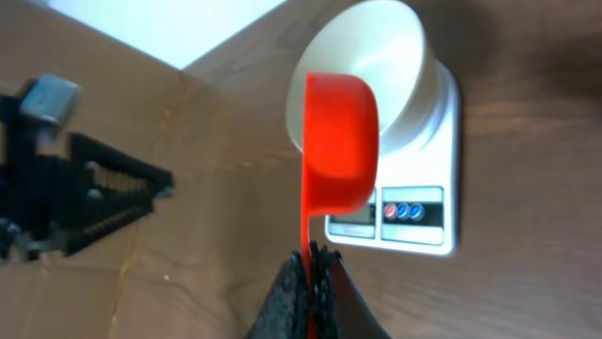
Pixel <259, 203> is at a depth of 54.1 centimeters.
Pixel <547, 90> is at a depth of 28.2 centimeters.
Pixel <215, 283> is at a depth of 57.1 centimeters.
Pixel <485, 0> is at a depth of 34.6 centimeters.
